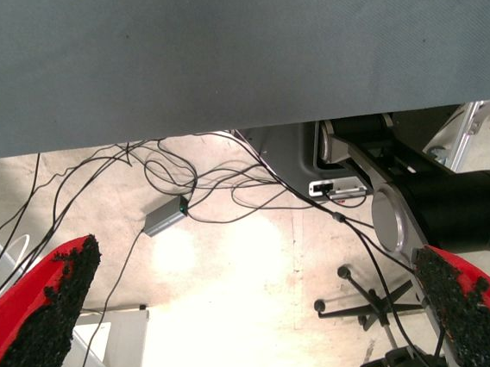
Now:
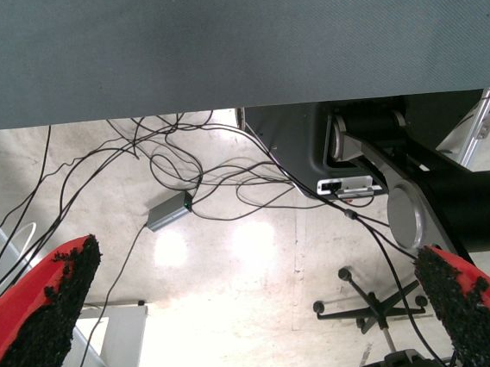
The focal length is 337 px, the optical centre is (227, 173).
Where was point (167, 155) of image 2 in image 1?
[161, 161]
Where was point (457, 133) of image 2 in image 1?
[449, 130]
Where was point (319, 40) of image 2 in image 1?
[262, 70]
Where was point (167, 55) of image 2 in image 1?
[115, 89]
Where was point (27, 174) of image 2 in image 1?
[22, 184]
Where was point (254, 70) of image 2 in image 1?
[201, 99]
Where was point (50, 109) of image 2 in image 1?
[8, 143]
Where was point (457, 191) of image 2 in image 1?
[437, 194]
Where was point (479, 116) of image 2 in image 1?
[469, 112]
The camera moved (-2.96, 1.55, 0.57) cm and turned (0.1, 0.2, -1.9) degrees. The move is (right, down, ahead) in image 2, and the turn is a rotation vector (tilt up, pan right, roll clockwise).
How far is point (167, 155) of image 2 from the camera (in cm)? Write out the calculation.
In image 1: (161, 161)
Lens distortion: small
With the camera's turn undone = (161, 161) rotated by (-0.1, -0.2, 1.9) degrees = (160, 159)
Shift in x = 160 − 167 = -7 px, too small to triangulate
Estimated depth ≈ 129.7 cm
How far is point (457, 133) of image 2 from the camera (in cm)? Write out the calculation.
In image 1: (449, 130)
Lens distortion: small
With the camera's turn undone = (449, 130) rotated by (-0.1, -0.2, 1.9) degrees = (449, 138)
Shift in x = 449 − 457 = -8 px, too small to triangulate
Estimated depth ≈ 122.7 cm
